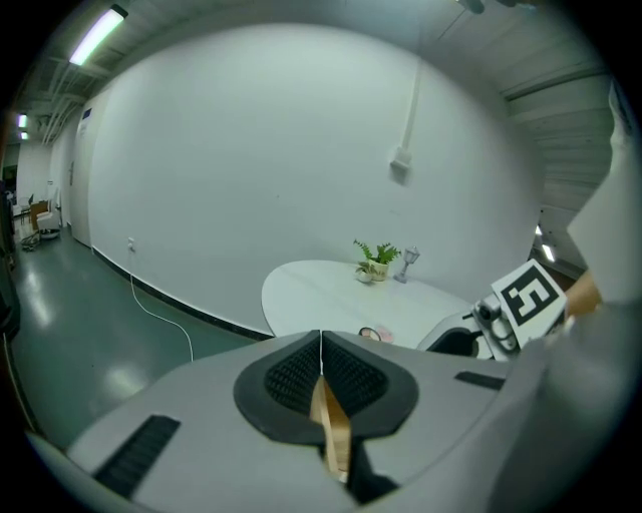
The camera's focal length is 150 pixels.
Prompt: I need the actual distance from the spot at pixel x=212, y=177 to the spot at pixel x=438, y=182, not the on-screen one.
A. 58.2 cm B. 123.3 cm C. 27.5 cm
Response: B

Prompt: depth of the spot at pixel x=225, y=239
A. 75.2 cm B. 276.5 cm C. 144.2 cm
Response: A

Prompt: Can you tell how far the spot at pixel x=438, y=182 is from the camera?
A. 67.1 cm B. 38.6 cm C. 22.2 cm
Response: A

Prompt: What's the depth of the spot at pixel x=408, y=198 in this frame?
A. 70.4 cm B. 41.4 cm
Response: A

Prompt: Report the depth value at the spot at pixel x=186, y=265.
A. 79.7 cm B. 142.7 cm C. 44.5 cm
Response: A

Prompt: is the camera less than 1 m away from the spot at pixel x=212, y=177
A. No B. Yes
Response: B

